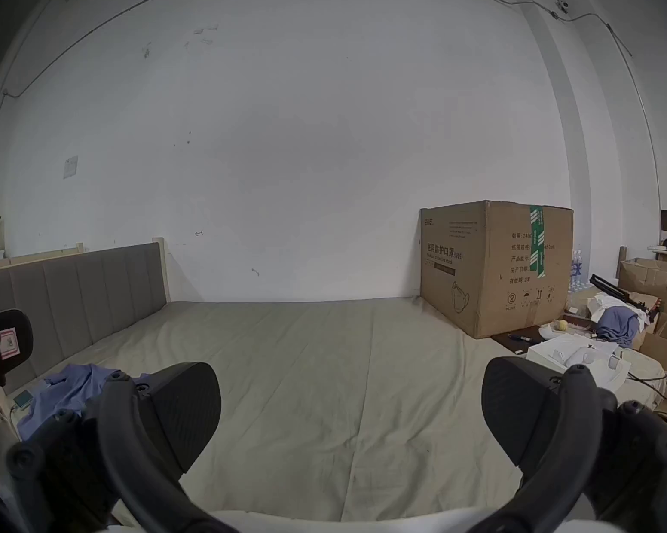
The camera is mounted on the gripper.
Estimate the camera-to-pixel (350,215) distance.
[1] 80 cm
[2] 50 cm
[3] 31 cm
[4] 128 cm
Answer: 4
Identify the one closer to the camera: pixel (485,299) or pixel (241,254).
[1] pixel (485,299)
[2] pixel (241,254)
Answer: 1
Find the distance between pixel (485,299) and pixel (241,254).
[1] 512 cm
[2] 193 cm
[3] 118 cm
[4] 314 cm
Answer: 3
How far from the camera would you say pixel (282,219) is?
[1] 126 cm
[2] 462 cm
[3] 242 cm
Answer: 1
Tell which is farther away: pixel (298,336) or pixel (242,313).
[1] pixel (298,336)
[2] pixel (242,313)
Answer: 2
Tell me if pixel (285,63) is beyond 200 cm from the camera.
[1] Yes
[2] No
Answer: 2
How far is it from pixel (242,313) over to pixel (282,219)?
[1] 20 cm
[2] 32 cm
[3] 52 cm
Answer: 3
